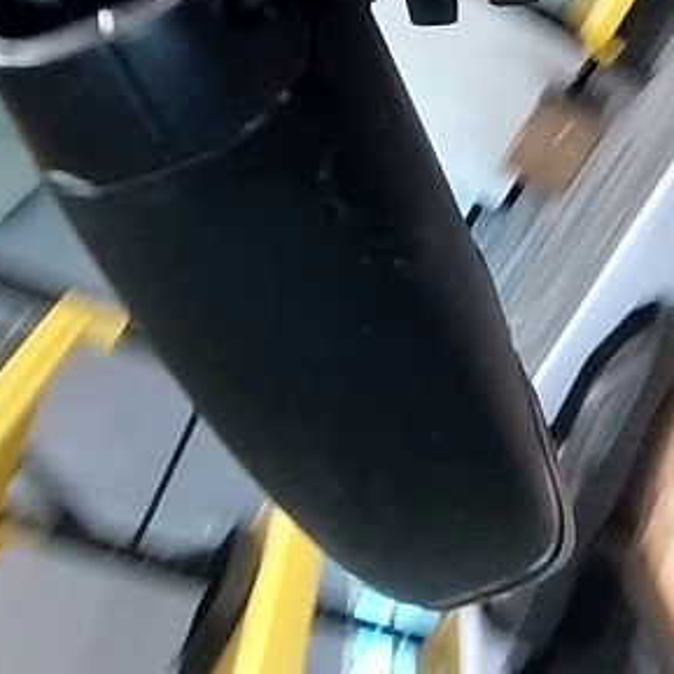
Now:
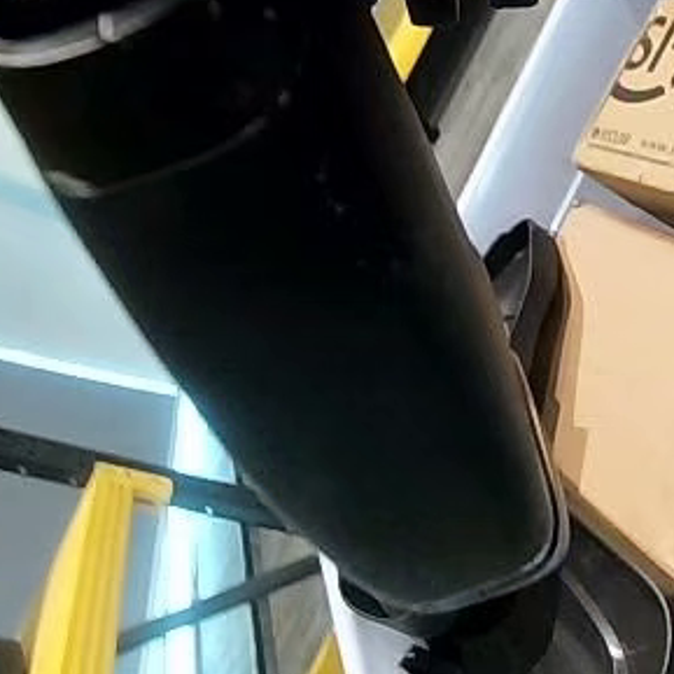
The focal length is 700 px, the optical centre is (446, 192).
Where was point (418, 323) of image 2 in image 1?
on the gripper
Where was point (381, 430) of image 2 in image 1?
on the gripper
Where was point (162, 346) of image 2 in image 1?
on the gripper
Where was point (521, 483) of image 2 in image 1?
on the gripper
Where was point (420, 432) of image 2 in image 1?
on the gripper
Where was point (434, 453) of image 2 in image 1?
on the gripper
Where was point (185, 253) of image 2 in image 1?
on the gripper
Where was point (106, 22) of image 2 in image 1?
on the gripper
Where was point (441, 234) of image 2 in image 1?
on the gripper
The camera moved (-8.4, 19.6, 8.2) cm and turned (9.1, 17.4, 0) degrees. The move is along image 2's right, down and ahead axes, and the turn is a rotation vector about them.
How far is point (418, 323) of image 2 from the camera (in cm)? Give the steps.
Same point in image 1: it moves with the camera, so can't triangulate
Depth by eye ≈ 6.7 cm
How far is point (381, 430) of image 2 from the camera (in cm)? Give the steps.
Same point in image 1: it moves with the camera, so can't triangulate
Depth by eye ≈ 7.1 cm
